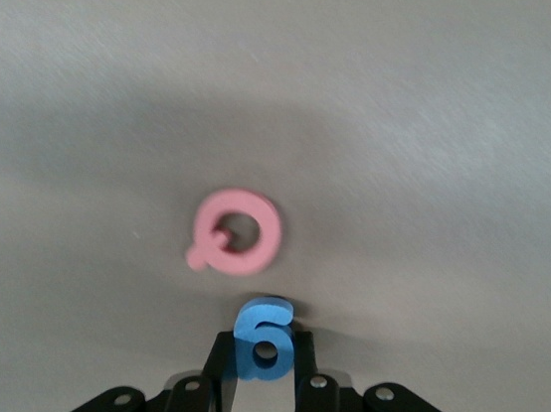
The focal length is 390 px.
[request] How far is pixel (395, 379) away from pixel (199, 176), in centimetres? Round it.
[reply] 12 centimetres or so.
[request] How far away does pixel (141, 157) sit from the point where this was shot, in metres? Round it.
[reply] 0.15 metres.
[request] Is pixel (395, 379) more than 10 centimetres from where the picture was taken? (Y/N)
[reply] Y
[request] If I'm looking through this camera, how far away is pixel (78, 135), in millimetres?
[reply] Depth: 151 millimetres.
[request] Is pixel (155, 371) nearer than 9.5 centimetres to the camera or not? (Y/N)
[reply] N
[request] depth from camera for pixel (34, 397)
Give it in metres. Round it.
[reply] The camera is 0.17 metres from pixel (34, 397).
